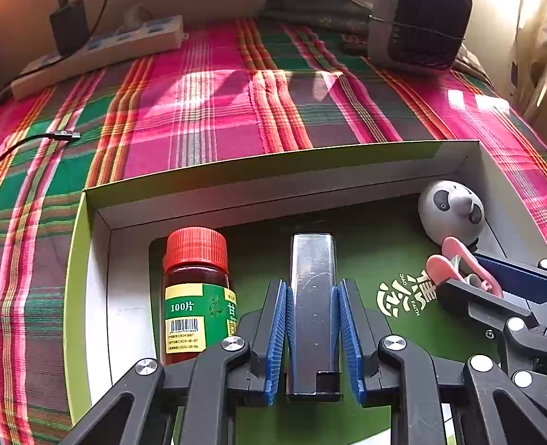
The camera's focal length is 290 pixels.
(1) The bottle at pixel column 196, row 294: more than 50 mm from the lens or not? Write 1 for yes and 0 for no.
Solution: 1
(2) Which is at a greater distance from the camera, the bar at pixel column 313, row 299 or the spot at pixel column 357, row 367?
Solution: bar at pixel column 313, row 299
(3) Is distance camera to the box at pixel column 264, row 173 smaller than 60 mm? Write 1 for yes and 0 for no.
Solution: 0
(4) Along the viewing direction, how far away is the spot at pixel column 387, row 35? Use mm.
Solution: 238
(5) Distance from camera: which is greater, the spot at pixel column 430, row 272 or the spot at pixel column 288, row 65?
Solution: spot at pixel column 288, row 65
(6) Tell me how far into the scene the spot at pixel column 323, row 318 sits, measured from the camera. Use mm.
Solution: 115
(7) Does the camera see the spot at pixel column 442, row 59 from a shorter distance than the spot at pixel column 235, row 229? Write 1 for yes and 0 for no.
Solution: 0
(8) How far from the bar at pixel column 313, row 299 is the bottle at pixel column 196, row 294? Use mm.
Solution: 50
